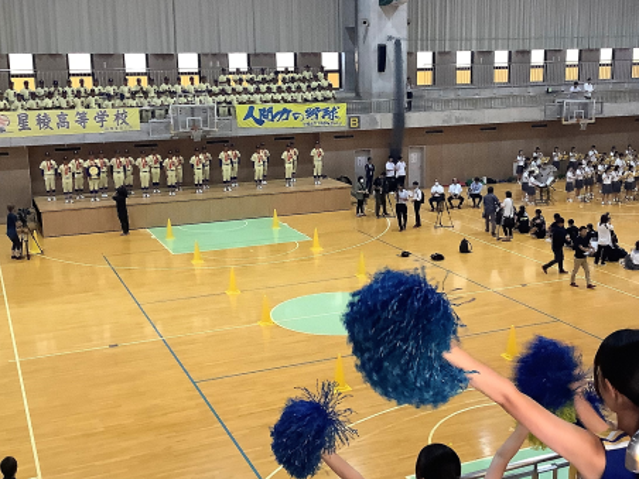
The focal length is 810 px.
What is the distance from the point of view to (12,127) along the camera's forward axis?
25.6 m

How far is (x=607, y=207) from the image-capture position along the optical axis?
27304mm

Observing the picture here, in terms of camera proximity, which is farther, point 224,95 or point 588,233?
point 224,95

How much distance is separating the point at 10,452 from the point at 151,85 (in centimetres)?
2086

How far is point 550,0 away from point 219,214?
1912 cm

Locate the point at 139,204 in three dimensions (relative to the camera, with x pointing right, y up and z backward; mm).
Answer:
(-5604, 1107, -25682)

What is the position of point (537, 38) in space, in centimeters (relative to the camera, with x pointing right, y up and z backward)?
(978, 899, -3581)

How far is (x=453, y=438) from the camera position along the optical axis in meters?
10.6

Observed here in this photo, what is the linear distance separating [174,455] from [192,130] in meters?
18.0

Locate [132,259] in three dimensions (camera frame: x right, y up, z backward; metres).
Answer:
(-4.86, -0.51, -21.50)

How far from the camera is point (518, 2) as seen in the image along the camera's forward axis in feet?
115

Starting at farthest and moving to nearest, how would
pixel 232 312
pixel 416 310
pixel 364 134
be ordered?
pixel 364 134 → pixel 232 312 → pixel 416 310

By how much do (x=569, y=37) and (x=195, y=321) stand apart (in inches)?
1055

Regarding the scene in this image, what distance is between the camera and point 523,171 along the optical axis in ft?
94.7

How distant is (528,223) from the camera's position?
23.1m

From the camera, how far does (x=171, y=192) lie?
1092 inches

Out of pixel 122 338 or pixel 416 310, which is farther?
pixel 122 338

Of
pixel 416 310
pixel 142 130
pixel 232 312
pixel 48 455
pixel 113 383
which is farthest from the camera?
pixel 142 130

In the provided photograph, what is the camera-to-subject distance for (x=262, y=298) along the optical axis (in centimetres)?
1739

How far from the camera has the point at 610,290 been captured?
57.4ft

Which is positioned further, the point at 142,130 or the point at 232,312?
the point at 142,130

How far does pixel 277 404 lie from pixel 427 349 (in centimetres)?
987

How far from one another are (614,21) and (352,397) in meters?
30.9
